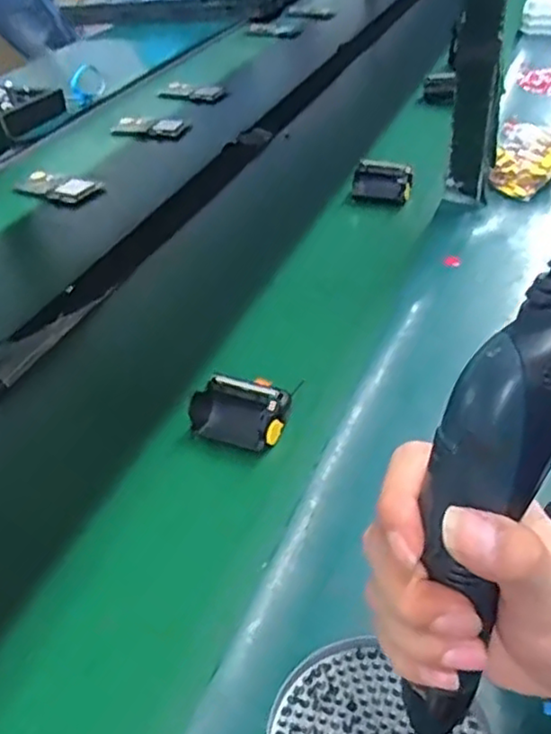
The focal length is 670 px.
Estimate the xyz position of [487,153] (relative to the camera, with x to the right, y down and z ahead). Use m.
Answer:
(0.244, -0.242, 0.778)

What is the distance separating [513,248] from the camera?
74.8cm

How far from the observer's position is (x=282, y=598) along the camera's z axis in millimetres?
408

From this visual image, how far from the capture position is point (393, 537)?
23.6cm

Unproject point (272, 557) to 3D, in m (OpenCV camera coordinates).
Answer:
(-0.002, 0.128, 0.435)

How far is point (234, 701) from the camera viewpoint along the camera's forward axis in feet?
1.189

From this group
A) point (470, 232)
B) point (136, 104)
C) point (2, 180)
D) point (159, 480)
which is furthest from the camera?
point (136, 104)

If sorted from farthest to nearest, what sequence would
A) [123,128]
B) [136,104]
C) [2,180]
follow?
[136,104]
[123,128]
[2,180]

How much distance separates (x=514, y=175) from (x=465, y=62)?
15.6 centimetres

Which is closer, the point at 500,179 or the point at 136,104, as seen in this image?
the point at 500,179

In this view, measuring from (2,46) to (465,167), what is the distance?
2.227 m

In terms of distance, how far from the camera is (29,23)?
237.0cm

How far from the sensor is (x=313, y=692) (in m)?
0.351

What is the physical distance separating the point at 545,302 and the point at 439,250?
0.550 metres

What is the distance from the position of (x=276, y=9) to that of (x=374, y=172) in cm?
108.7

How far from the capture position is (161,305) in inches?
27.23

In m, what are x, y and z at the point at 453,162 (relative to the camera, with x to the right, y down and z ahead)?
(0.205, -0.232, 0.780)

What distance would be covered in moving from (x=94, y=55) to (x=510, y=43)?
1.063 m

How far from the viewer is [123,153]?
1030 mm

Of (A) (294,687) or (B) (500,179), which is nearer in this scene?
(A) (294,687)

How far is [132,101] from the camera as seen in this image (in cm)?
130.5

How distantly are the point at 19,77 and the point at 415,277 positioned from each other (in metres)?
1.760

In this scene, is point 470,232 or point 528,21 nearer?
point 470,232
